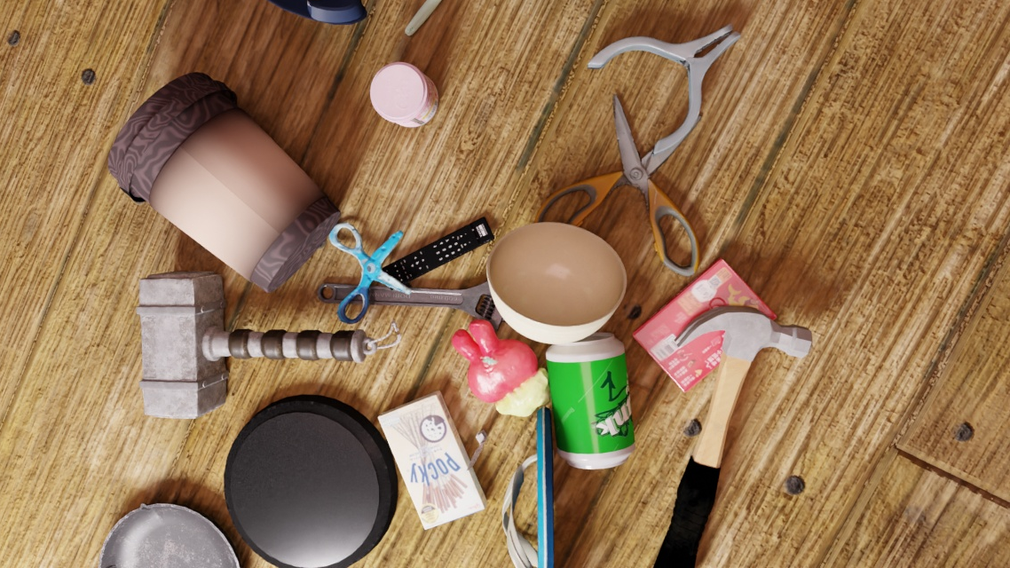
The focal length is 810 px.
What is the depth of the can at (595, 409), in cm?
91.7
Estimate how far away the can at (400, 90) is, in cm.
94.7
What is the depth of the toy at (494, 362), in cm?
95.5
